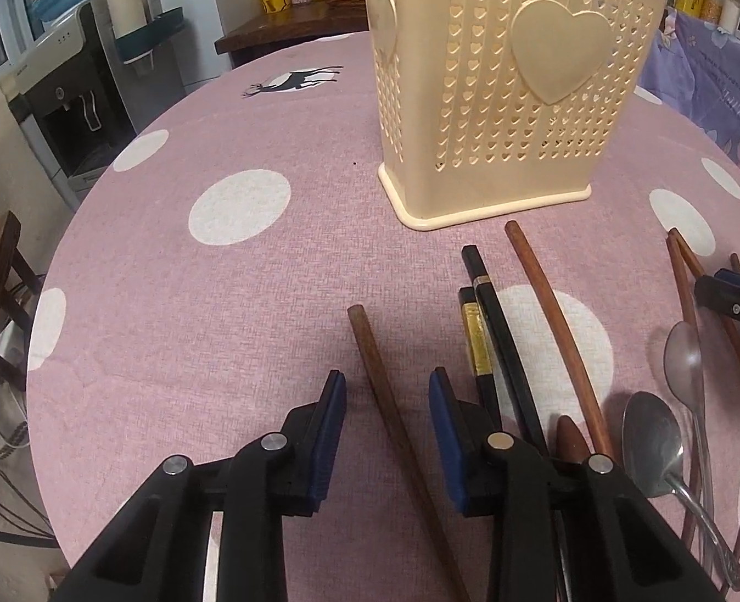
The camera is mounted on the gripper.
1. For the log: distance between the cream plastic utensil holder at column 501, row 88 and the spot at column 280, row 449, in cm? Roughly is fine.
Roughly 14 cm in a straight line.
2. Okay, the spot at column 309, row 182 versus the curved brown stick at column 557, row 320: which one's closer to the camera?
That would be the curved brown stick at column 557, row 320.
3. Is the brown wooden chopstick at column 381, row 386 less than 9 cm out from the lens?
no
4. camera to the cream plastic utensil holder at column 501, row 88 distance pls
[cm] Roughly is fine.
Estimated at 11 cm.
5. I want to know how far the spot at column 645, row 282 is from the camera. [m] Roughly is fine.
0.14 m, roughly.
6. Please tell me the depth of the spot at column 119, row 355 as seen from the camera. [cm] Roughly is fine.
About 14 cm.
